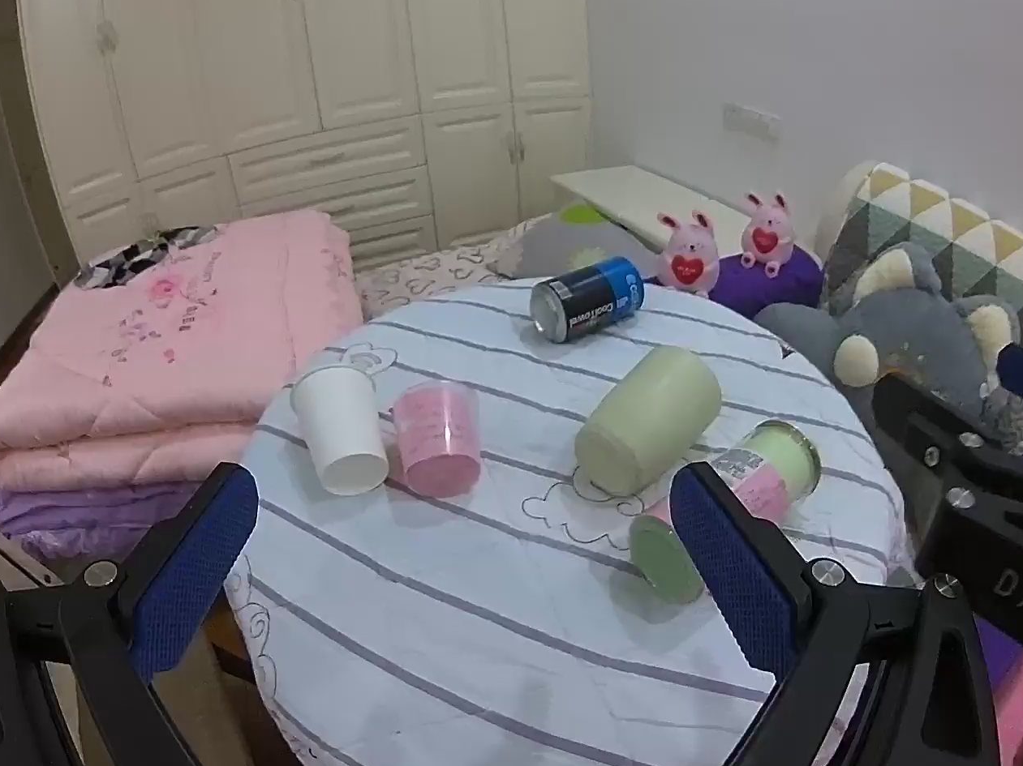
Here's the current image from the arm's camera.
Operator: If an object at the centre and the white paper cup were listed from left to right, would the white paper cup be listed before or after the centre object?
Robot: before
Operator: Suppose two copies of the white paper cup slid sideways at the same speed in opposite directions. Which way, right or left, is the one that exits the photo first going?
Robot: left
